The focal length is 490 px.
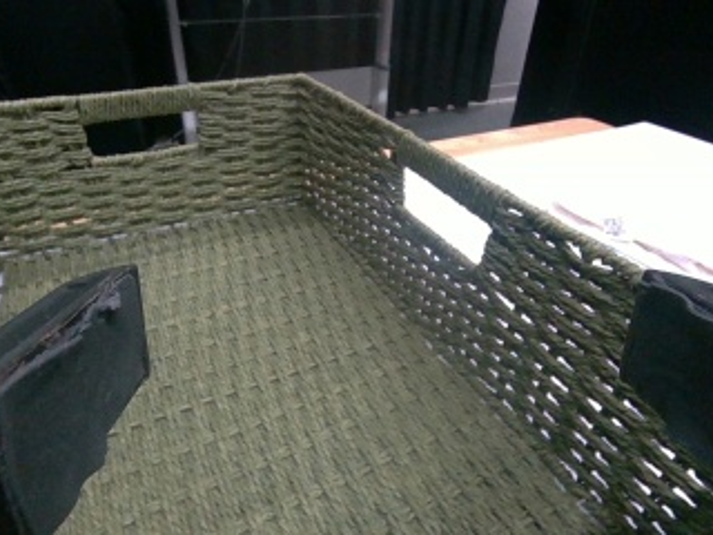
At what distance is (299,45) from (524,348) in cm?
184.9

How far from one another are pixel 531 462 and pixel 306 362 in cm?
13.2

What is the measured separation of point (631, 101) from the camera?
51.58 inches

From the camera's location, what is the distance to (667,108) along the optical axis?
1218 mm

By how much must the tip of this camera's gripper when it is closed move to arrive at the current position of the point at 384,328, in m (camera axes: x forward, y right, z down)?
(0.202, 0.012, 0.032)

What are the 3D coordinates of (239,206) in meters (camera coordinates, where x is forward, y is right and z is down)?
(0.419, -0.102, -0.053)

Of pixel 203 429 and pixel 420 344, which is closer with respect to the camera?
pixel 203 429

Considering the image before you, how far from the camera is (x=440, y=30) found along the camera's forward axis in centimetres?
238.0

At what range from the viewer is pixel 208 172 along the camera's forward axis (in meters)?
0.391

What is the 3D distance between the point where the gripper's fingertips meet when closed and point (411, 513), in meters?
0.146

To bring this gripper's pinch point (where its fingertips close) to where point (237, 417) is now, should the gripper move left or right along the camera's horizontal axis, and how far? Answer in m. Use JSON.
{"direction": "left", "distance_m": 0.069}

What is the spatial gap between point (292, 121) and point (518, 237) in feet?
0.798

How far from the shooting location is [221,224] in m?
0.412

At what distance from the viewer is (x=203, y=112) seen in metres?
0.366

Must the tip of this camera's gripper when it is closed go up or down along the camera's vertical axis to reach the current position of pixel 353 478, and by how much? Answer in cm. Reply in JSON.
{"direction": "down", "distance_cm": 9.2}

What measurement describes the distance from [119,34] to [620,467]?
5.419 ft

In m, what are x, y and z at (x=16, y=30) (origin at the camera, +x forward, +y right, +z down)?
(1.424, -1.035, -0.723)

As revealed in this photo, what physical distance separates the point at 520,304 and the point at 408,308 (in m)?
0.102

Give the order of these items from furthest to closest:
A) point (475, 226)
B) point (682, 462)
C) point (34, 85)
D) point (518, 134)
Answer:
point (34, 85)
point (518, 134)
point (475, 226)
point (682, 462)

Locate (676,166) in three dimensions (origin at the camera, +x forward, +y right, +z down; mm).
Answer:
(567, 368, -117)

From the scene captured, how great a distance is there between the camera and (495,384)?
0.864 ft

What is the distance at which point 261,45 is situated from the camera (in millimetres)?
1781

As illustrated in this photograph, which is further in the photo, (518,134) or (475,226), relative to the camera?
(518,134)

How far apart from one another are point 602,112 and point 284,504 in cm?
149.1

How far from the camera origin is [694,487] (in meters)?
0.177

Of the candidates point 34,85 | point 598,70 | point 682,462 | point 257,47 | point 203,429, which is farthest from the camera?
point 257,47

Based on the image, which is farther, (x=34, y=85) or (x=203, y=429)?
(x=34, y=85)
